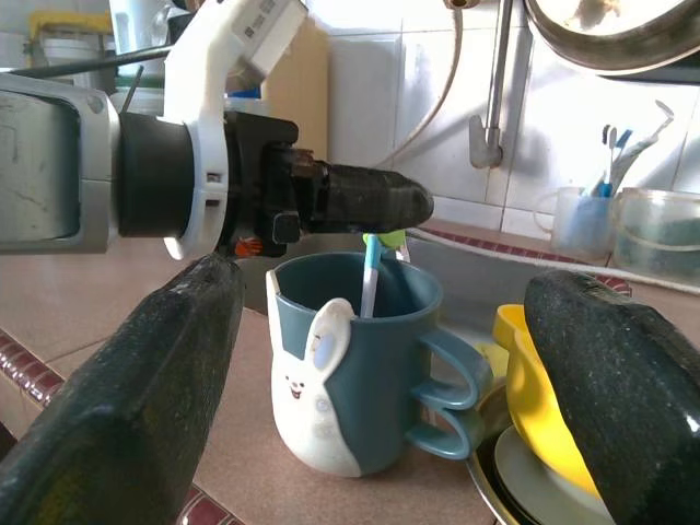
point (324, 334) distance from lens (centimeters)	17.4
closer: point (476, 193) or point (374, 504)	point (374, 504)
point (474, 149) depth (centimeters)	57.7
